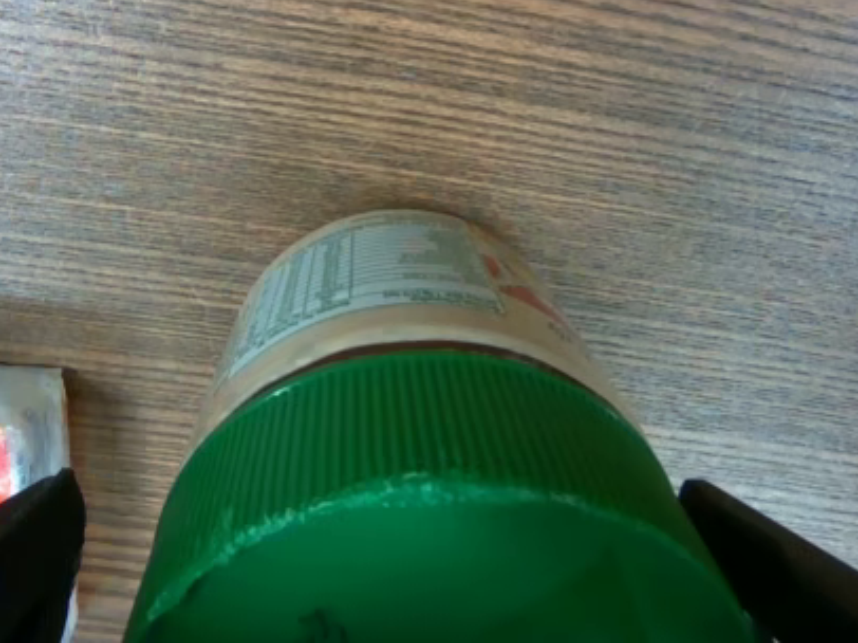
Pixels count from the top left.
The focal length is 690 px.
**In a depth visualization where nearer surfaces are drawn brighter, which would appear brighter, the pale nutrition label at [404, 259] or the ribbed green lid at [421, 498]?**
the ribbed green lid

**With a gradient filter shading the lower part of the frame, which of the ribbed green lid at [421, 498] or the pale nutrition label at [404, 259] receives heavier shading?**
the ribbed green lid

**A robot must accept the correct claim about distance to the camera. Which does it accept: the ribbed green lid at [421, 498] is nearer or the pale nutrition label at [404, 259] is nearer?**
the ribbed green lid is nearer

